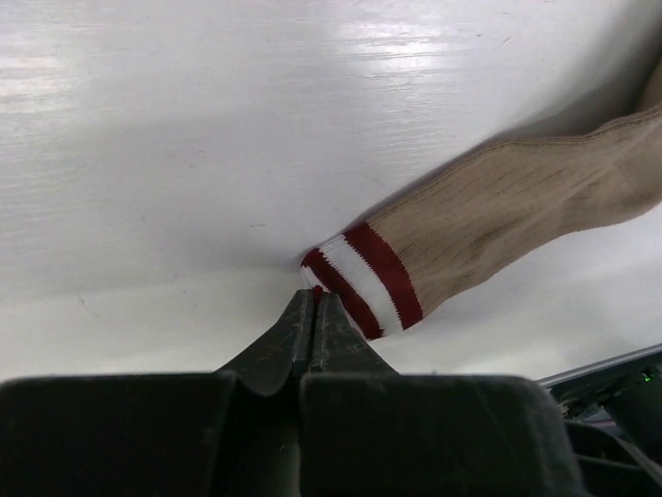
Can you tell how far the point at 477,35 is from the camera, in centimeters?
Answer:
About 11.3cm.
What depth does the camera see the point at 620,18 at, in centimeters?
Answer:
About 12.4cm.
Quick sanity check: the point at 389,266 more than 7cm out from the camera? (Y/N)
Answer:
Y.
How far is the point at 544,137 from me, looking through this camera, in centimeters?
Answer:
About 14.4cm.
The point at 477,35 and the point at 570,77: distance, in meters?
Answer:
About 0.043m.
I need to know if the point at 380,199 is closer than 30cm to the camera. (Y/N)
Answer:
Y.
